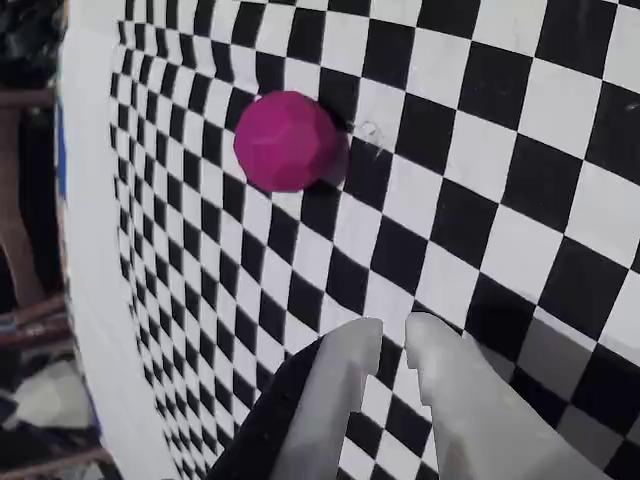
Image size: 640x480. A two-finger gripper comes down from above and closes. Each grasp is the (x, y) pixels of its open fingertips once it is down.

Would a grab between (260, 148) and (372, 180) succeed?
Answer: Yes

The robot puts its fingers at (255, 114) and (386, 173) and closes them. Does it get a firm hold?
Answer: Yes

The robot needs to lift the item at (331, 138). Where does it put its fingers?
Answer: [[305, 59], [318, 220]]

